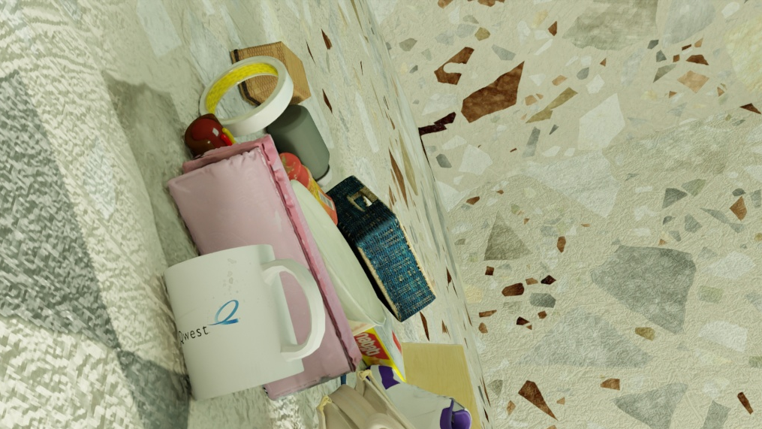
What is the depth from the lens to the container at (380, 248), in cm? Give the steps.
Opposite edges: (342, 180), (419, 311)
True size across the view ≈ 22.6 cm
Size in the image = sqrt((419 - 342)^2 + (311 - 180)^2) = 152 px
Focal length ≈ 690 px
Distance from the camera = focal length * true size / size in the image = 690 * 22.6 / 152 = 102.6 cm
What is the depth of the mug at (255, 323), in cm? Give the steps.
Opposite edges: (177, 334), (322, 297)
True size across the view ≈ 10.9 cm
Size in the image = sqrt((322 - 177)^2 + (334 - 297)^2) = 150 px
Distance from the camera = focal length * true size / size in the image = 690 * 10.9 / 150 = 50.1 cm
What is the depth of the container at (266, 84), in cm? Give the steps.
Opposite edges: (238, 87), (305, 70)
True size across the view ≈ 8.5 cm
Size in the image = sqrt((305 - 238)^2 + (87 - 70)^2) = 69 px
Distance from the camera = focal length * true size / size in the image = 690 * 8.5 / 69 = 85.0 cm
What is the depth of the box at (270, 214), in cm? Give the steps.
Opposite edges: (213, 150), (314, 385)
True size across the view ≈ 22.5 cm
Size in the image = sqrt((314 - 213)^2 + (385 - 150)^2) = 256 px
Distance from the camera = focal length * true size / size in the image = 690 * 22.5 / 256 = 60.6 cm
